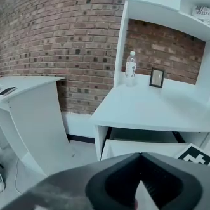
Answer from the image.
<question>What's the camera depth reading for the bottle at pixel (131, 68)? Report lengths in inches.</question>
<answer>Approximately 21.5 inches</answer>
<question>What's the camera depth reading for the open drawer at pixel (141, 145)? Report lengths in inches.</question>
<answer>Approximately 11.9 inches</answer>
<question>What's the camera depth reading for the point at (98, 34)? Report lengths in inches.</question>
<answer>Approximately 28.3 inches</answer>
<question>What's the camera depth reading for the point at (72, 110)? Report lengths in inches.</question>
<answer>Approximately 42.5 inches</answer>
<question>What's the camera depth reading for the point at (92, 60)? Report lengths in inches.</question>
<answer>Approximately 32.3 inches</answer>
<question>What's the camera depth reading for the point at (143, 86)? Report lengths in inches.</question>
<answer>Approximately 25.5 inches</answer>
